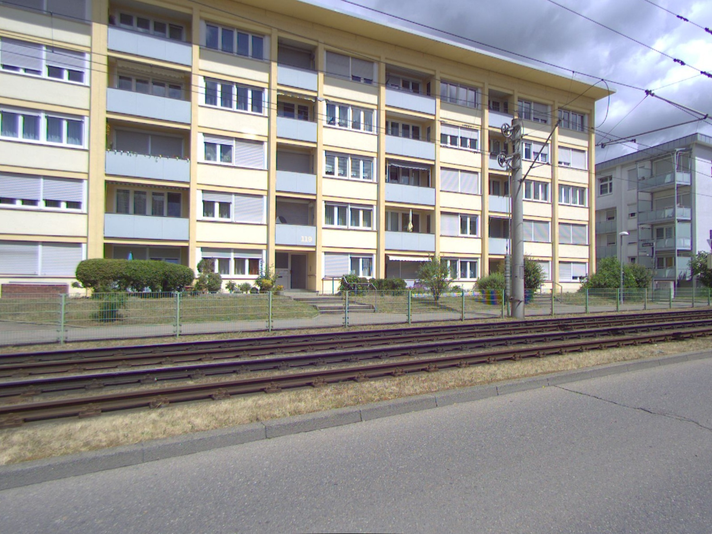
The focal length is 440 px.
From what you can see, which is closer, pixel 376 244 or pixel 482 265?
pixel 376 244

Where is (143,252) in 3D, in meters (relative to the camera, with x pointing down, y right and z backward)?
(-0.63, -9.92, -20.44)

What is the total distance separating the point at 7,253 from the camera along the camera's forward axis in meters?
17.6

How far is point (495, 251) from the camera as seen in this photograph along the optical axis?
28263 mm

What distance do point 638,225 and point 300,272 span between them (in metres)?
36.6

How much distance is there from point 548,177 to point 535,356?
25.5 m

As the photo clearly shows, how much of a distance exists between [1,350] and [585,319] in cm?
1673

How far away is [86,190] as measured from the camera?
1850 cm

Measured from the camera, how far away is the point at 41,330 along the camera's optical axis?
11.1m

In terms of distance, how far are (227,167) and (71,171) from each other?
6451 mm

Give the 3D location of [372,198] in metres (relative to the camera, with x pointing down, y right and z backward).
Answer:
(-3.70, 0.93, -24.70)

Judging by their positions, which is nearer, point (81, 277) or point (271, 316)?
point (271, 316)

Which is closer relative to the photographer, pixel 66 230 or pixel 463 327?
pixel 463 327

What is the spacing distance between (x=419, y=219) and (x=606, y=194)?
3239 centimetres

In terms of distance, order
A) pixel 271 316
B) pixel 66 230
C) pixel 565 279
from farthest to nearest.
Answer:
pixel 565 279 → pixel 66 230 → pixel 271 316

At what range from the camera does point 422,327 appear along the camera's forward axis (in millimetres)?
13548

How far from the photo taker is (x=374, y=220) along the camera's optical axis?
24.7 m

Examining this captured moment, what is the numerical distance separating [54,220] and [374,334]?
15.3 meters

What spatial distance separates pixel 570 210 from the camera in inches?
1246

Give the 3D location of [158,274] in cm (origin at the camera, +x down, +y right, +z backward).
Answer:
(28, -802, -1770)

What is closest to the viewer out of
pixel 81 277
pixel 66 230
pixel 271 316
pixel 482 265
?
pixel 271 316

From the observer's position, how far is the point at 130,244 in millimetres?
20216

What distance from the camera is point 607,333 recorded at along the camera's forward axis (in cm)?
1259
